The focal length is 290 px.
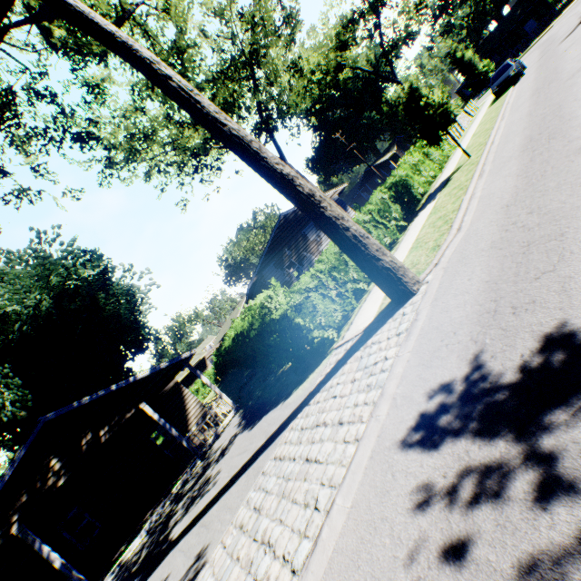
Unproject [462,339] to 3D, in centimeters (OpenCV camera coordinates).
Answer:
(258, 73, 436)

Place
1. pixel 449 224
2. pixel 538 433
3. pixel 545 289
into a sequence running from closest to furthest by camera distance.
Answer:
pixel 538 433 → pixel 545 289 → pixel 449 224

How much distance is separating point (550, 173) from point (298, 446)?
7800 mm

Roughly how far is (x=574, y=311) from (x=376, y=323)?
15.2 feet

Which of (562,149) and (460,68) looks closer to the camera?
(562,149)

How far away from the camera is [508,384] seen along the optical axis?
316 cm

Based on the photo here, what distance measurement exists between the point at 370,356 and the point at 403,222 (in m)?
9.45

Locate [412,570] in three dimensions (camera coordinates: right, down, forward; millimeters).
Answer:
(1076, 2469, 2561)

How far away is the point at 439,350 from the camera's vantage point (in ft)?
15.1

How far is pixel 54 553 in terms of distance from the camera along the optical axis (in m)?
9.88

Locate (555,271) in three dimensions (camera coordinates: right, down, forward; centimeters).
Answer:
(352, -25, 387)

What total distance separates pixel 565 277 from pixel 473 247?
2972 millimetres

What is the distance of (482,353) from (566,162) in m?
5.08

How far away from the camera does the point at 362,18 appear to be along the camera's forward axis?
3000cm

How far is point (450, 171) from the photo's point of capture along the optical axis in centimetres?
1557

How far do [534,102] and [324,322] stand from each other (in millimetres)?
13147

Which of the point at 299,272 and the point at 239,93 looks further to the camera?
the point at 299,272

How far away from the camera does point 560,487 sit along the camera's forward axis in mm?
2164

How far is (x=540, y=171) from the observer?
664cm

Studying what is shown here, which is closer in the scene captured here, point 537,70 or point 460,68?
point 537,70

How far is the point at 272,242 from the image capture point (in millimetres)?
24234

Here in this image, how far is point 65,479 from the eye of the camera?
35.2ft

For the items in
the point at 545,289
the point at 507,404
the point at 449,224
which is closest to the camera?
the point at 507,404
